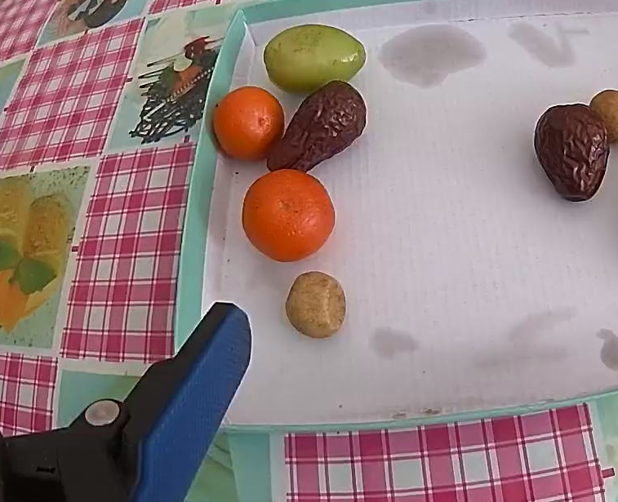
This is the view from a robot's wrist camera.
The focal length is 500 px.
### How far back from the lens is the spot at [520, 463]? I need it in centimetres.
It's 16.7 centimetres away.

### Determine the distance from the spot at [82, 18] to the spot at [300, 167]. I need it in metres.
Straight line: 0.275 metres.

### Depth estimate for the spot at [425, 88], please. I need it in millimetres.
The camera is 247 millimetres from the spot at [425, 88].

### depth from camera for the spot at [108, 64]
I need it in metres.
About 0.325 metres from the camera.

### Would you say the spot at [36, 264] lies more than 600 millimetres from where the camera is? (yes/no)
No.

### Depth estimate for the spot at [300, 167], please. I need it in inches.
Around 8.9 inches.

